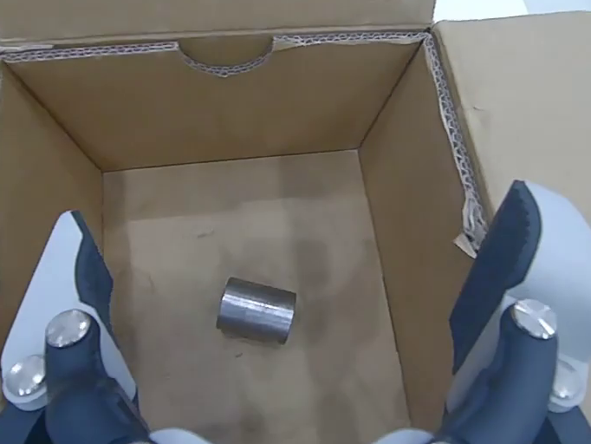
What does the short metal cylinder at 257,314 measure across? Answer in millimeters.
Roughly 51 mm.
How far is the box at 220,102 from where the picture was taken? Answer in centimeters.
Roughly 26.7 cm.
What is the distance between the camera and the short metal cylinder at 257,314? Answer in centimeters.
Roughly 28.7 cm.
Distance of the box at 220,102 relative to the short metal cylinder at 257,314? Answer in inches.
Roughly 5.7 in.
